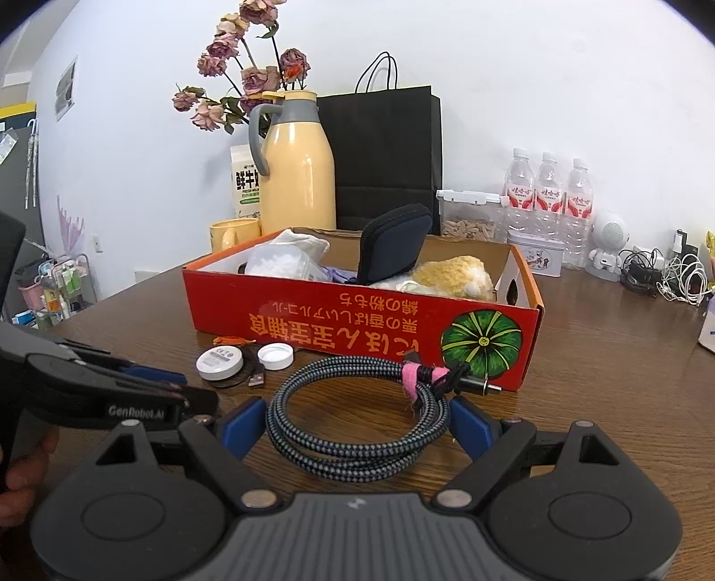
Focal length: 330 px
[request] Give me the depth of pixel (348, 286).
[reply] 24 centimetres
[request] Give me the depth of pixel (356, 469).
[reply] 11 centimetres
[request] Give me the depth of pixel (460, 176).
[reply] 63 centimetres
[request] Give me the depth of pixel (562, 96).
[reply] 46 centimetres
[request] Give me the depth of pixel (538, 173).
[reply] 55 centimetres
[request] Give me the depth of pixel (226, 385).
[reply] 24 centimetres
